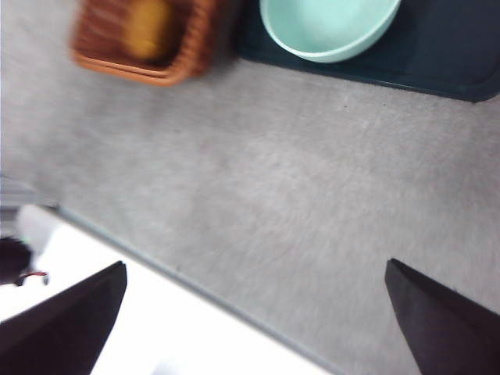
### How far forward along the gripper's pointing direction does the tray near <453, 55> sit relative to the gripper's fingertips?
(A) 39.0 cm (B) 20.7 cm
B

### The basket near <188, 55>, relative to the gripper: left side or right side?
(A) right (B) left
B

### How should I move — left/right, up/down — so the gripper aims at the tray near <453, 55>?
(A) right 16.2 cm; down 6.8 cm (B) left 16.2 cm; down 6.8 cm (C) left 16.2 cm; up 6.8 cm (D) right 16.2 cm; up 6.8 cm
D

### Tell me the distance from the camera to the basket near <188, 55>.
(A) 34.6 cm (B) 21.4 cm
A

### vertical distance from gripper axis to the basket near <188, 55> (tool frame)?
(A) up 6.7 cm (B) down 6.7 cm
A

